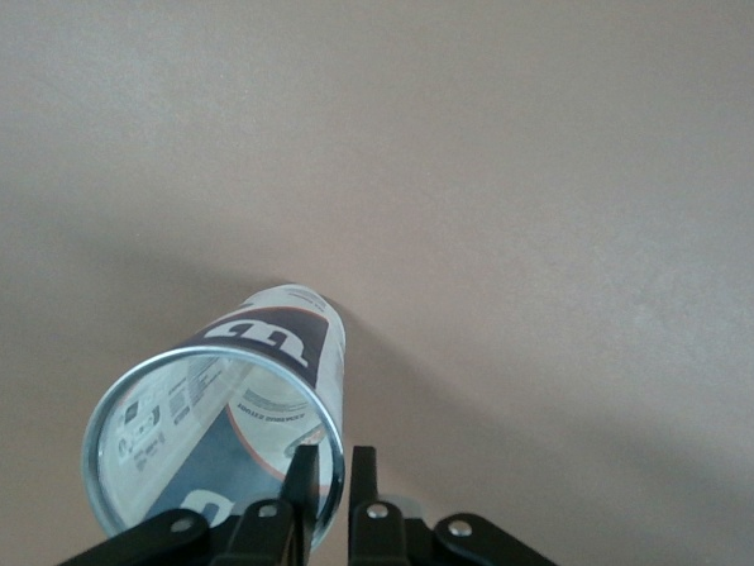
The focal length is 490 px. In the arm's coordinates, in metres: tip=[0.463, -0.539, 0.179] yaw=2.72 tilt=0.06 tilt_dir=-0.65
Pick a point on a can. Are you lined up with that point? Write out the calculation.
Can: pixel (228, 410)
Going straight down, the gripper lands at: (335, 494)
Offset right in the picture: about -0.061 m
Offset up in the picture: about 0.008 m
Picture right, in the arm's axes = (cos(yaw), sin(yaw)) = (cos(2.72), sin(2.72)) = (-0.912, 0.409)
Picture up, in the arm's axes = (-sin(yaw), cos(yaw)) = (-0.409, -0.912)
Move = offset right * picture right + offset up * picture up = -0.061 * (-0.912, 0.409) + 0.008 * (-0.409, -0.912) = (0.052, -0.032) m
Target = tip + move = (0.463, -0.539) + (0.052, -0.032) = (0.515, -0.571) m
Distance to move = sqrt(0.052^2 + (-0.032)^2) = 0.061 m
Lined up (within 0.02 m)? 0.061 >= 0.02, so no
